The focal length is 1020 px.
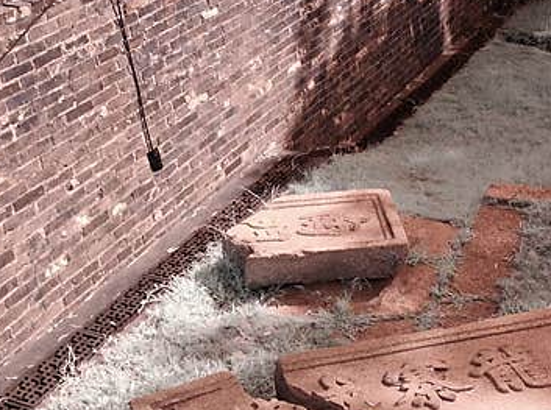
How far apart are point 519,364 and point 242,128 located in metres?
3.31

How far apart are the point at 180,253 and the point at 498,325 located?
2.11 metres

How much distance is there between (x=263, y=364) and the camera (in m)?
5.29

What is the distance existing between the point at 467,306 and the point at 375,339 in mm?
985

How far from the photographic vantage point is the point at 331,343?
5.52 metres

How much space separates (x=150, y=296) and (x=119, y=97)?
1228 mm

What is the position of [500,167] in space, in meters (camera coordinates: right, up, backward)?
(1.78, 0.30, -8.28)

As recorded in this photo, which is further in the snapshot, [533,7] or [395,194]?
[533,7]

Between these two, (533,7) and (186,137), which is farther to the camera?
(533,7)

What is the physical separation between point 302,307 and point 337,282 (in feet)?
1.20

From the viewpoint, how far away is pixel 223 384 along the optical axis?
4814mm

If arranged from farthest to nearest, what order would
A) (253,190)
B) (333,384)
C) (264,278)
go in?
(253,190) → (264,278) → (333,384)

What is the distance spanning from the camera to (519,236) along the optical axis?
6.74m

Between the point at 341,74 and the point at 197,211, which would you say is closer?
the point at 197,211

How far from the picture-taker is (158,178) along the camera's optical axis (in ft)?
21.7

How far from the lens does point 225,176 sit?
7470 mm

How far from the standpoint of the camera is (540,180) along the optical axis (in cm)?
797

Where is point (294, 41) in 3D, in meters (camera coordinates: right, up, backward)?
(0.15, 1.33, -8.37)

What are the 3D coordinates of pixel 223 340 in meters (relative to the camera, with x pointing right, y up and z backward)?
(-0.28, -0.73, -5.50)

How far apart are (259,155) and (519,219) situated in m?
2.07

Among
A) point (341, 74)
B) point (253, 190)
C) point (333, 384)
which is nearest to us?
point (333, 384)

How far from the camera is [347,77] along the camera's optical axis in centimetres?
947

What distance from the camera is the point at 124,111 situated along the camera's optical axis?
6.22 m
